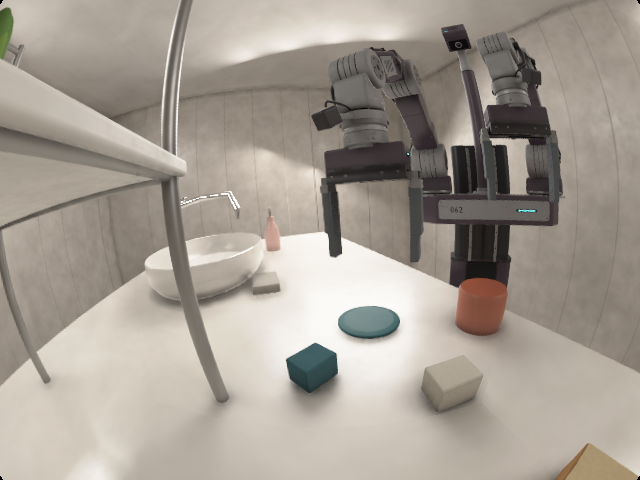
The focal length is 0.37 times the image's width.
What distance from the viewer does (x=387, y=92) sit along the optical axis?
0.461m

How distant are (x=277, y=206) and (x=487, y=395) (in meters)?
2.318

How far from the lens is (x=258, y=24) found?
1.102 metres

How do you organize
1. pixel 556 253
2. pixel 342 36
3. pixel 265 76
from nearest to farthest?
pixel 556 253 < pixel 342 36 < pixel 265 76

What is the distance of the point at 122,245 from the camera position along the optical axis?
2.001 meters

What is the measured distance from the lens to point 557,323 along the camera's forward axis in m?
0.990

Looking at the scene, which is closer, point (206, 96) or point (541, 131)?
point (541, 131)

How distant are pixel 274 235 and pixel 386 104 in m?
2.211

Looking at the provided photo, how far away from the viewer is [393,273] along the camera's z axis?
0.873 meters

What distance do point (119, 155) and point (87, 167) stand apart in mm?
38

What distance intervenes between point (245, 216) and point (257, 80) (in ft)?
4.573

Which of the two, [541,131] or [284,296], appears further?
[284,296]

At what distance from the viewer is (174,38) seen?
0.206 metres

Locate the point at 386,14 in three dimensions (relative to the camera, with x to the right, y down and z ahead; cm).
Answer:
(44.1, -149.6, 104.3)

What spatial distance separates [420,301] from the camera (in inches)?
24.29

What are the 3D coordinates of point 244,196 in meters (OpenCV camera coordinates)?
(-0.755, -0.435, 2.288)

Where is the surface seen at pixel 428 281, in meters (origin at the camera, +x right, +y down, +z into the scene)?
(0.370, 0.141, 0.751)

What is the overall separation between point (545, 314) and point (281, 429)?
1874mm

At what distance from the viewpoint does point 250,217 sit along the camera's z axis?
2.335 m

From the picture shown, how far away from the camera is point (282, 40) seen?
1.339 metres

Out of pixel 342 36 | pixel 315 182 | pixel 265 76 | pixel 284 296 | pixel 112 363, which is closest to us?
pixel 112 363

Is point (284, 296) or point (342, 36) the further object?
point (342, 36)

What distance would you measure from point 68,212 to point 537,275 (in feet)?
12.218
